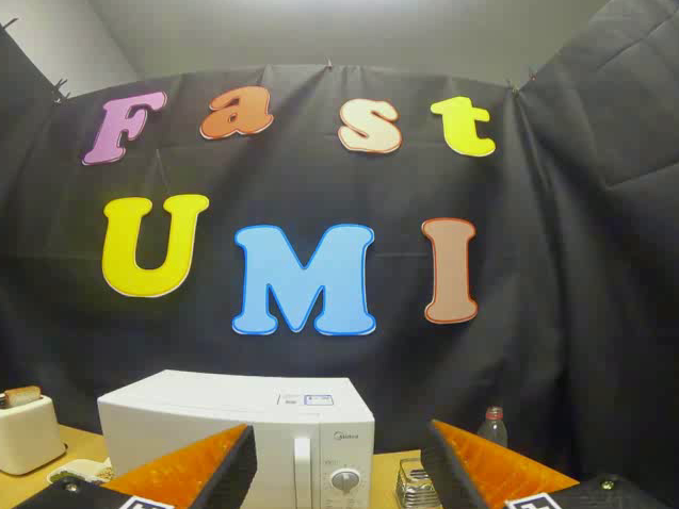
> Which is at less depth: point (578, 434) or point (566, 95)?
Point (578, 434).
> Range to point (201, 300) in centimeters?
81.8cm.
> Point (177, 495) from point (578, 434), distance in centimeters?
83.3cm.
